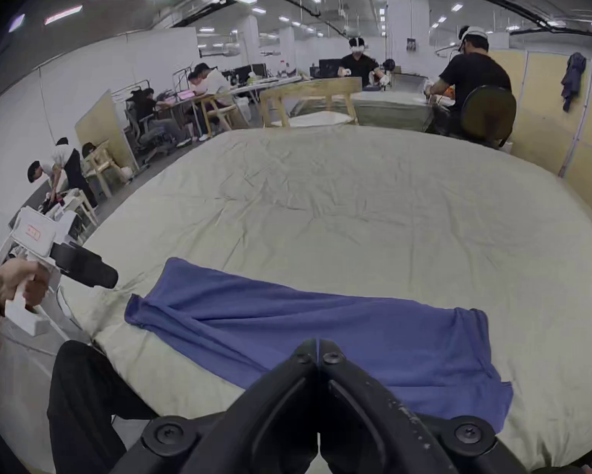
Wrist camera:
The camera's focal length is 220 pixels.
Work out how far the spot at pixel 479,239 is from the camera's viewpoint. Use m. 0.324m
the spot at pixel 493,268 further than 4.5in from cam yep
